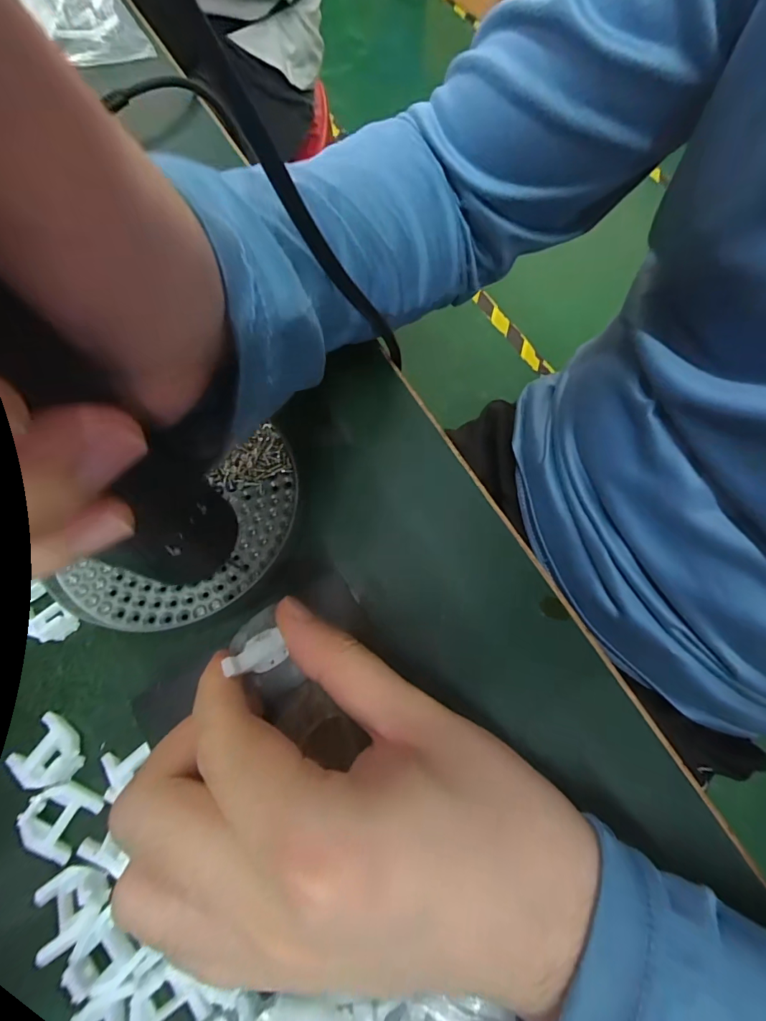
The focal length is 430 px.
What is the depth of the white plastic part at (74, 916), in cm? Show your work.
Edges: (106, 876), (36, 966)
Real size: about 4.0 cm
Size in the image = sqrt((106 - 36)^2 + (966 - 876)^2) = 114 px
Distance = focal length * real size / size in the image = 430 * 4.0 / 114 = 15.1 cm
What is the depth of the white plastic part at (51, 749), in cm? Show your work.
Edges: (75, 729), (20, 786)
Real size: about 3.1 cm
Size in the image = sqrt((75 - 20)^2 + (786 - 729)^2) = 79 px
Distance = focal length * real size / size in the image = 430 * 3.1 / 79 = 16.9 cm
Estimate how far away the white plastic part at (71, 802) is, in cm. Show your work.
Edges: (76, 782), (30, 852)
Real size: about 3.1 cm
Size in the image = sqrt((76 - 30)^2 + (852 - 782)^2) = 84 px
Distance = focal length * real size / size in the image = 430 * 3.1 / 84 = 15.9 cm
